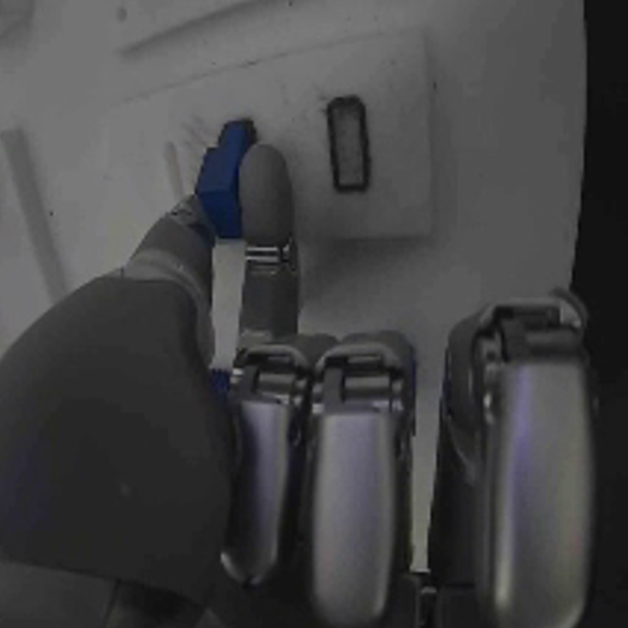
The range from the camera to the spot at [426, 349] is 15.5 centimetres.
In camera coordinates, the spot at [355, 75] has a depth of 11.3 centimetres.
The segment joining the spot at [358, 199] and the spot at [431, 25] has a length of 5.0 centimetres.
From the look of it, the spot at [431, 25] is 10.9 centimetres from the camera.
